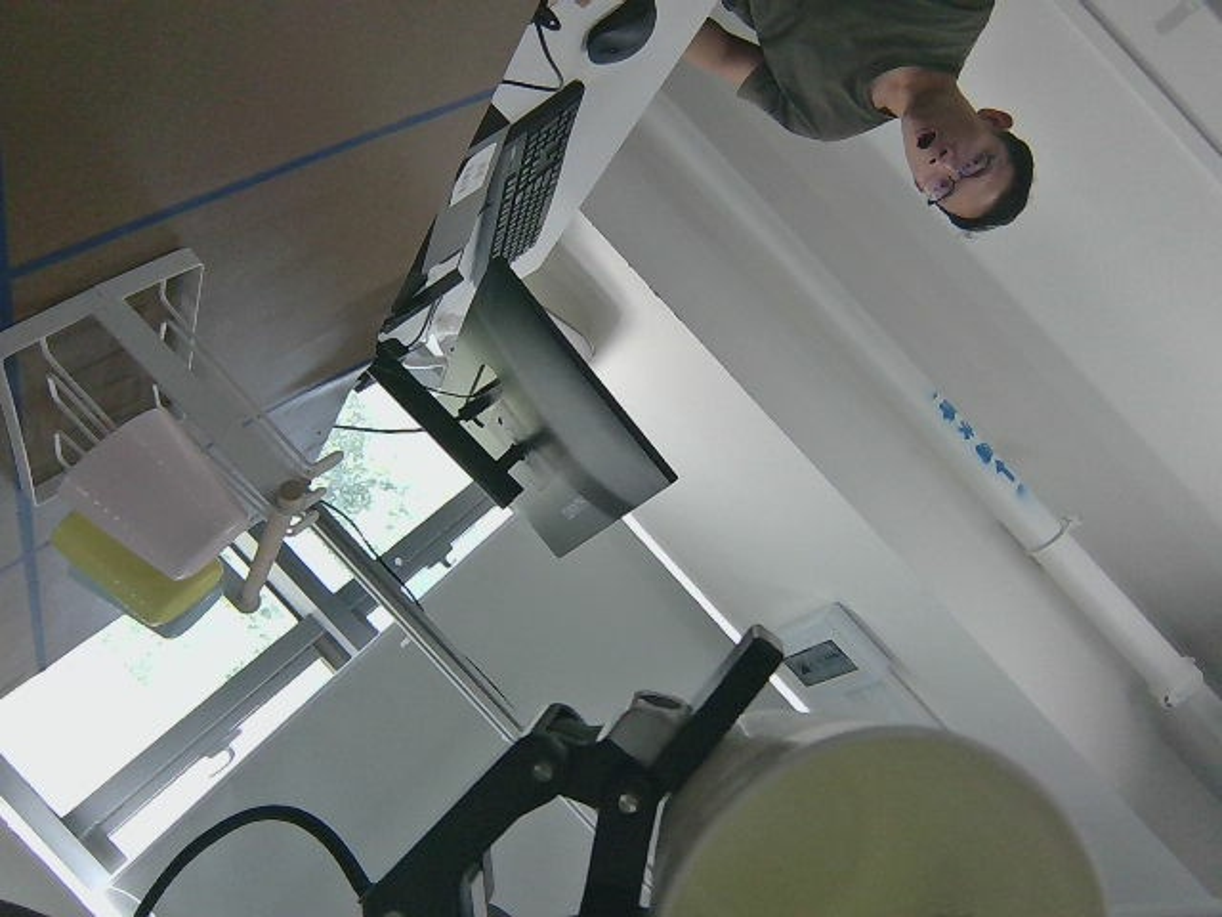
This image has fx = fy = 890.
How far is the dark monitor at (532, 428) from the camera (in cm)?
115.2
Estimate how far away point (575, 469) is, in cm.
111.6
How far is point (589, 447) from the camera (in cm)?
105.2
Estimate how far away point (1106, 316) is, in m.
2.38
